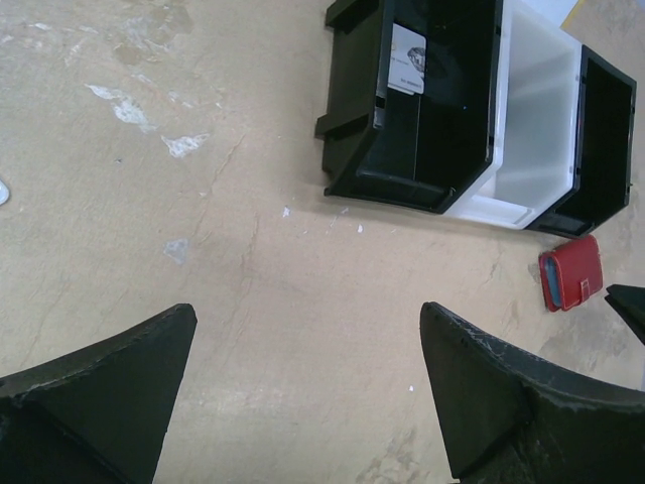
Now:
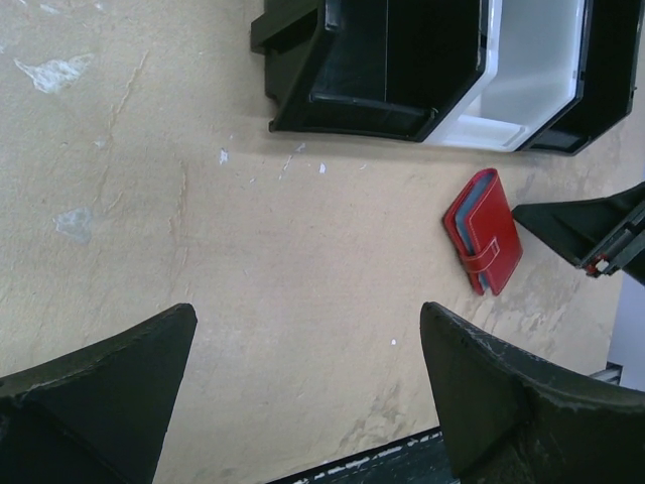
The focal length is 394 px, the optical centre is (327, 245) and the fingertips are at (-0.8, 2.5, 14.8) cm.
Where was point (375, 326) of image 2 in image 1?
[396, 370]
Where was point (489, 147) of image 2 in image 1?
[500, 224]
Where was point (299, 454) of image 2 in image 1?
[320, 480]
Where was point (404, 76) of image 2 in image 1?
[430, 162]
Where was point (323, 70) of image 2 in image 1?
[367, 154]
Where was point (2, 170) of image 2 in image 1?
[138, 207]
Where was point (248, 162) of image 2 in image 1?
[304, 218]
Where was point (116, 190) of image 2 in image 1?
[208, 228]
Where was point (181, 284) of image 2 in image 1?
[243, 307]
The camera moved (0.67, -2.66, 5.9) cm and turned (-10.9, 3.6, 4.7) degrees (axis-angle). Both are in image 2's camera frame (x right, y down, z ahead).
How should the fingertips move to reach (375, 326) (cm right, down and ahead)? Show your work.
In image 1: (396, 370)
Lens distortion: small
Corrected for the turn = (396, 370) rotated by (10.9, -3.6, -4.7) degrees = (375, 286)
Disparity in y = 286 - 326 = -40 px
Pixels from centre = 286 - 245 = 41 px
Depth = (focal length × move down - pixels from centre × move ahead) / disparity = (394 × (-2.66) - 41 × 5.9) / (-40) = (-1048.04 - 241.9) / (-40) = -1289.94 / (-40) = 32.2 cm
Right of the camera = (x - centre x) × depth / focal length = (375 - 327) × 32.2 / 394 = 3.9 cm
Down from the camera = (y - centre y) × depth / focal length = (326 - 245) × 32.2 / 394 = 6.6 cm
From the fingertips = (right, down, depth) - fingertips = (3.9, 6.6, 32.2) - (-0.8, 2.5, 14.8) = (4.7, 4.1, 17.4) cm
Between the fingers? no
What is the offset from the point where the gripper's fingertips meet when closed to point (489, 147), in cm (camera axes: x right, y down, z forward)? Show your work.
In image 1: (500, 224)
Lens distortion: small
Corrected for the turn = (500, 224) rotated by (10.9, -3.6, -4.7) degrees = (471, 135)
Disparity in x = 471 - 489 = -18 px
Pixels from centre = 471 - 327 = 144 px
Depth = (focal length × move right - pixels from centre × move ahead) / disparity = (394 × 0.67 - 144 × 5.9) / (-18) = (263.98 - 849.6) / (-18) = -585.62 / (-18) = 32.5 cm
Right of the camera = (x - centre x) × depth / focal length = (489 - 327) × 32.5 / 394 = 13.4 cm
Down from the camera = (y - centre y) × depth / focal length = (147 - 245) × 32.5 / 394 = -8.1 cm
From the fingertips = (right, down, depth) - fingertips = (13.4, -8.1, 32.5) - (-0.8, 2.5, 14.8) = (14.2, -10.6, 17.7) cm
Between the fingers? no
